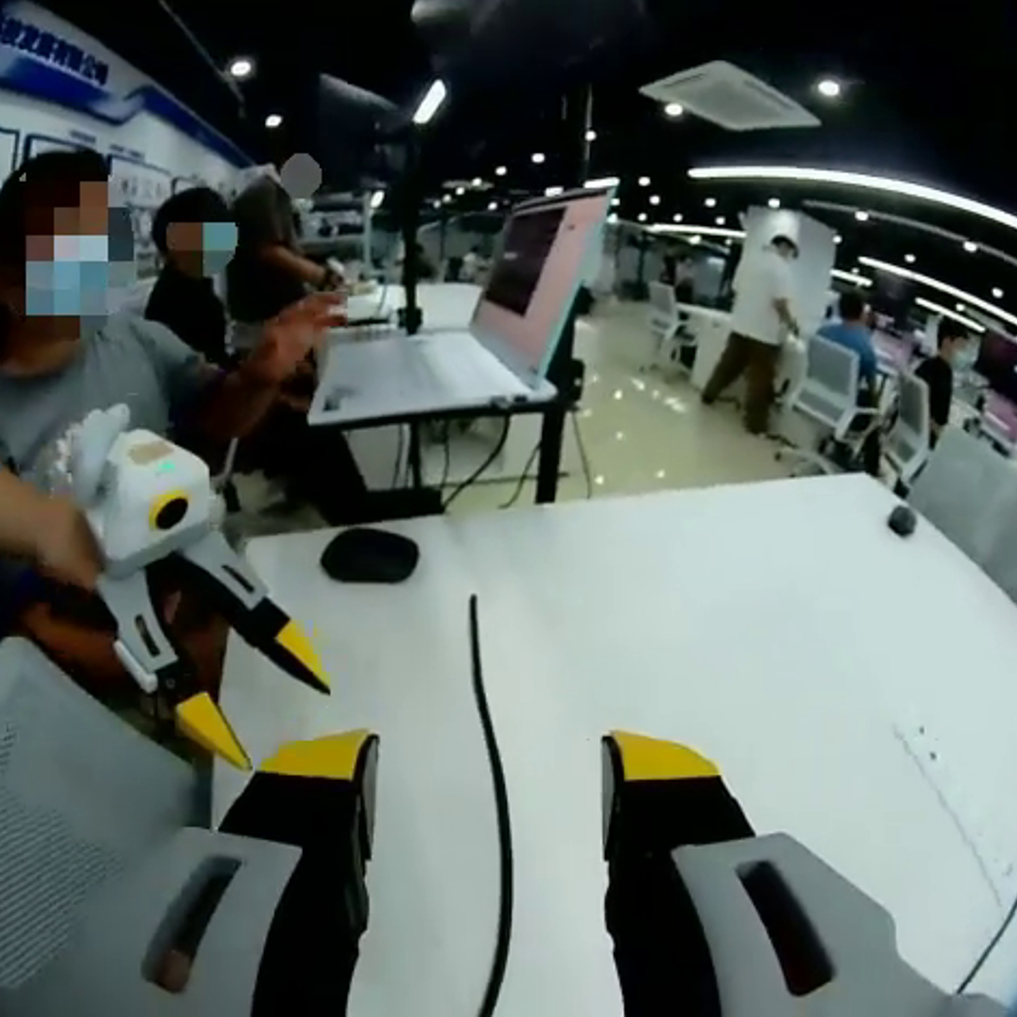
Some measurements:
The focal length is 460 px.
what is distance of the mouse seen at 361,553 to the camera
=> 17.7 in.
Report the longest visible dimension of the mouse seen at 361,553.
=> 3.9 in.
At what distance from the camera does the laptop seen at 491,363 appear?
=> 22.7 in.
